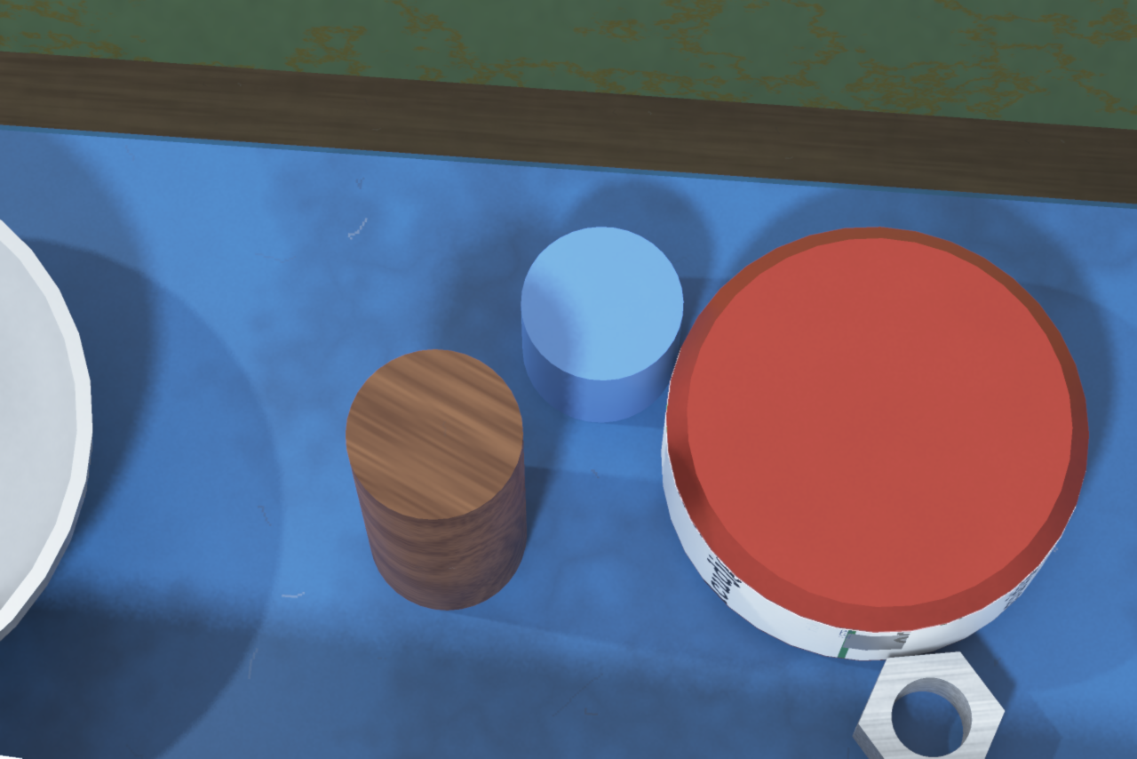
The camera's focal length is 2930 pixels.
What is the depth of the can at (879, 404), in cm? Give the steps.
Real span ≈ 8.8 cm
Opposite edges: (846, 659), (903, 230)
Span in the image = √((903 − 846)² + (659 − 230)²) = 433 px
Depth = focal length × real span / span in the image = 2930 × 8.8 / 433 = 59.5 cm
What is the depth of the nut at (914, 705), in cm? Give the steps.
Real span ≈ 2.7 cm
Opposite edges: (866, 705), (999, 705)
Span in the image = 999 − 866 = 133 px
Depth = focal length × real span / span in the image = 2930 × 2.7 / 133 = 59.5 cm
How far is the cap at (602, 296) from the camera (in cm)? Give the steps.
Real span ≈ 4.2 cm
Opposite edges: (602, 227), (602, 421)
Span in the image = 421 − 227 = 194 px
Depth = focal length × real span / span in the image = 2930 × 4.2 / 194 = 63.4 cm
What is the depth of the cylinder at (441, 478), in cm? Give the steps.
Real span ≈ 3.2 cm
Opposite edges: (359, 499), (523, 459)
Span in the image = √((523 − 359)² + (499 − 459)²) = 169 px
Depth = focal length × real span / span in the image = 2930 × 3.2 / 169 = 55.5 cm
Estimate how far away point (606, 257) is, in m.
0.60
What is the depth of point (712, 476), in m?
0.58
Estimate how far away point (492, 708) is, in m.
0.60
